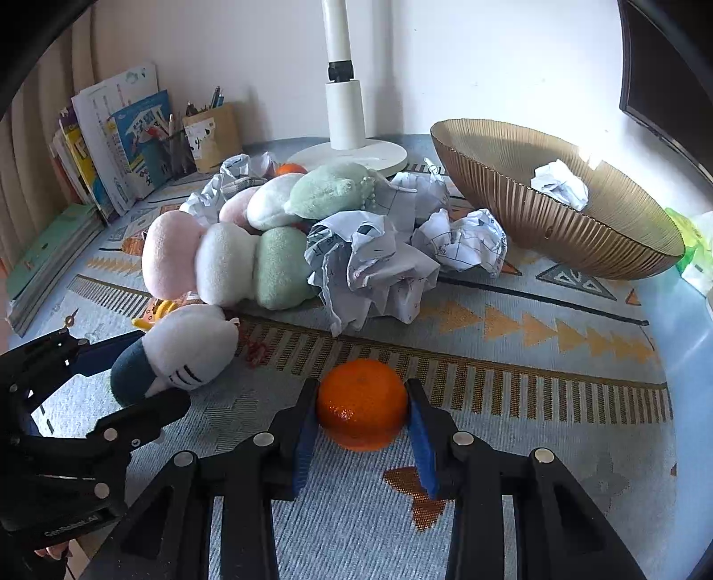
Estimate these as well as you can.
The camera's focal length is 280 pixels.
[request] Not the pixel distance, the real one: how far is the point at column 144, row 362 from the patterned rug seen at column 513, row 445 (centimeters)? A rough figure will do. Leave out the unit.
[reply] 19
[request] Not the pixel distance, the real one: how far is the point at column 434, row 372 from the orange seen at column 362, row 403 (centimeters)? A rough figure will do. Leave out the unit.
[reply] 7
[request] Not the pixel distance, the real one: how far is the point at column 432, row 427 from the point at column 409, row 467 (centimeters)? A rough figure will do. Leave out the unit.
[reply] 6
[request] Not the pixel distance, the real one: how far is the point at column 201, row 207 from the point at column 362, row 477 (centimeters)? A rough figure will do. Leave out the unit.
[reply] 26
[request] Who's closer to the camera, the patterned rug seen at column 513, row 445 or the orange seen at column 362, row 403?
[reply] orange
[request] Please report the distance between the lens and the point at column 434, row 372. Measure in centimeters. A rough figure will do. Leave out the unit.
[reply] 15
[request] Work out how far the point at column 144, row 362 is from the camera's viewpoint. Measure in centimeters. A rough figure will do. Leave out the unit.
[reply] 10
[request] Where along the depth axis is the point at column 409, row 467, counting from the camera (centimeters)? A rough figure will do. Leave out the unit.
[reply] 12
